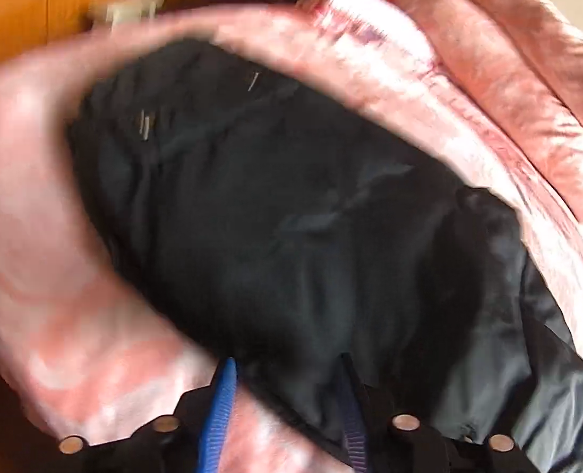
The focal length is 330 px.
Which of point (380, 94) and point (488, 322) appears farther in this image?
point (380, 94)

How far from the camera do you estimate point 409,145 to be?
0.227 meters

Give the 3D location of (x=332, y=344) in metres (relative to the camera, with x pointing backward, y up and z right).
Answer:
(-0.126, -0.044, 0.017)

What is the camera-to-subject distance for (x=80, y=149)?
16.4cm

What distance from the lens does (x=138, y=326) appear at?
122 mm

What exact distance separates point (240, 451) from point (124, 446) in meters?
0.063

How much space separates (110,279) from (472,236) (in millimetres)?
202

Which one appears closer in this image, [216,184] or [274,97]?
[216,184]

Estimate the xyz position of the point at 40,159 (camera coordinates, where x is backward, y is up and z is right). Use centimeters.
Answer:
(-15.9, 5.5, -15.9)

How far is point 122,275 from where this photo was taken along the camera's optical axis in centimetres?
13.4

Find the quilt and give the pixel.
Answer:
(99, 341)

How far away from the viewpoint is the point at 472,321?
0.468 feet

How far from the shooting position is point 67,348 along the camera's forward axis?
0.103 meters

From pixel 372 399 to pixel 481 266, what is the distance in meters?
0.123

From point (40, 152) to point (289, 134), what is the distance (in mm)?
163

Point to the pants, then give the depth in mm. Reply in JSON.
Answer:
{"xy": [312, 234], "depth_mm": 152}

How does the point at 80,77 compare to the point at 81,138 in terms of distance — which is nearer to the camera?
the point at 81,138

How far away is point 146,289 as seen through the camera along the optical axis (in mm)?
132

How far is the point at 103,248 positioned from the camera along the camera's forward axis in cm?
14.2
